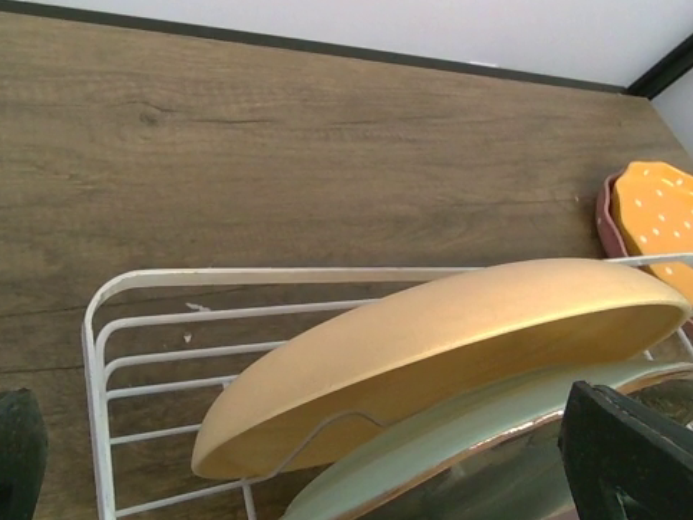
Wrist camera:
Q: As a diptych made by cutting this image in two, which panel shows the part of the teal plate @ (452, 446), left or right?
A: right
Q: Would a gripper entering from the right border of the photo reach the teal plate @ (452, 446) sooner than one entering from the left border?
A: yes
